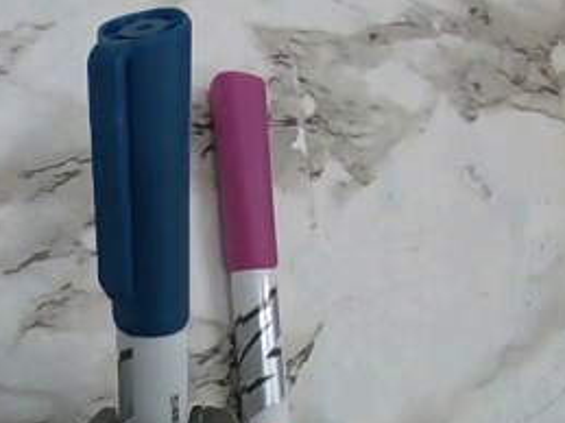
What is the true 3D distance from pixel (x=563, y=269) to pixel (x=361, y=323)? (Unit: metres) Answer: 0.084 m
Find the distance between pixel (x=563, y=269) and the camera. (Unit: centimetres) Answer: 26.3 cm
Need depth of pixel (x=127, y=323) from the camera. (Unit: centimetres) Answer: 11.6 cm
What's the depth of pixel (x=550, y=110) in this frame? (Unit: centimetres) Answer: 26.9 cm
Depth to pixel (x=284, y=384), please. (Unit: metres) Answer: 0.182 m
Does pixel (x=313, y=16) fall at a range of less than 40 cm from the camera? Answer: yes
